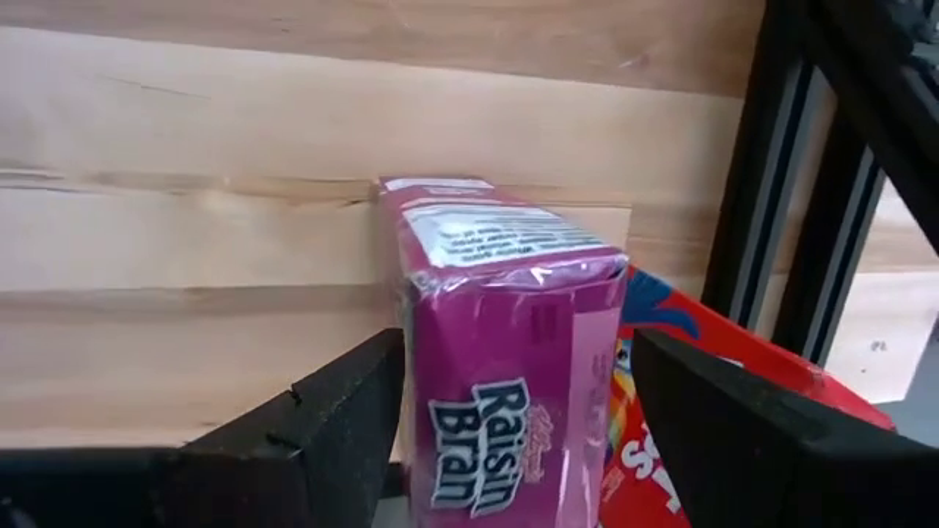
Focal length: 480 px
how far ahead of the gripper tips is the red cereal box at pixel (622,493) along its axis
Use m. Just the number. 0.015
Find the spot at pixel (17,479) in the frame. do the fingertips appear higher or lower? higher
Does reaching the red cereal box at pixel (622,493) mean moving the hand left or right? right
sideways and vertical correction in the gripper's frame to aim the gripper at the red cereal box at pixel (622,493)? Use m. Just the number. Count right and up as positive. 0.033, -0.061
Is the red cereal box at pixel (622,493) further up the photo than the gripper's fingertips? no
